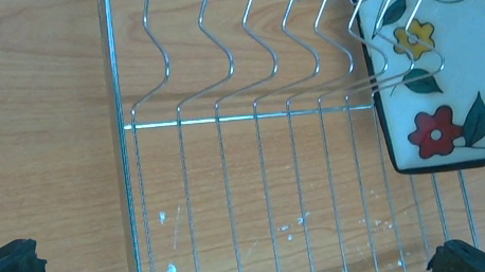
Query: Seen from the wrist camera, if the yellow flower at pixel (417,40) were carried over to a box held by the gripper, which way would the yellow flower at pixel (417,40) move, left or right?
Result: Left.
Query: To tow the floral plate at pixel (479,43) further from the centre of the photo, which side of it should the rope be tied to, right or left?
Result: Right.
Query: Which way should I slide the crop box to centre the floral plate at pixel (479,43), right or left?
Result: Right.
